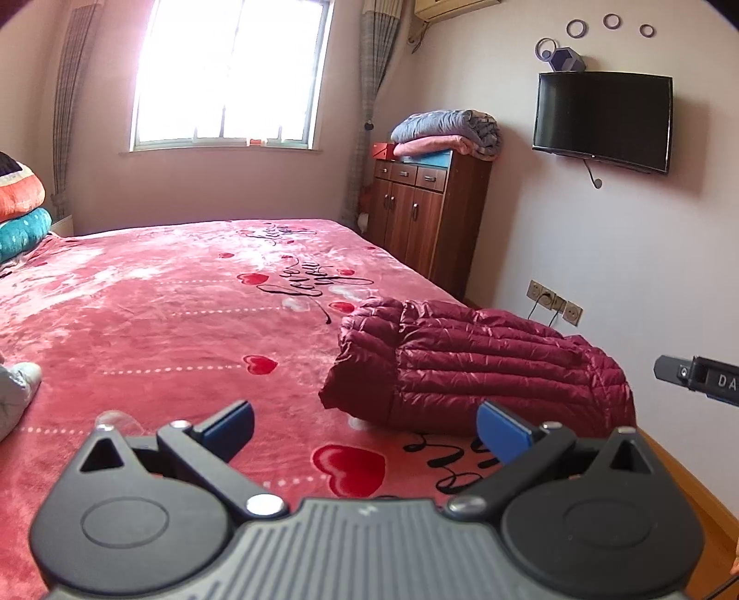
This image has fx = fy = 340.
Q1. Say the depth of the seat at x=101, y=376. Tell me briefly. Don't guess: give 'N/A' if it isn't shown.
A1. N/A

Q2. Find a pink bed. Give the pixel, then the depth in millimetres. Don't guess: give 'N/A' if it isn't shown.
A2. x=162, y=323, 584 mm

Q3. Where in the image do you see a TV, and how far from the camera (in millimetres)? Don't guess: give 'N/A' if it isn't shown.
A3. x=603, y=120, 940 mm

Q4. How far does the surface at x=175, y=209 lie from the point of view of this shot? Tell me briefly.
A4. It's roughly 1989 mm from the lens.

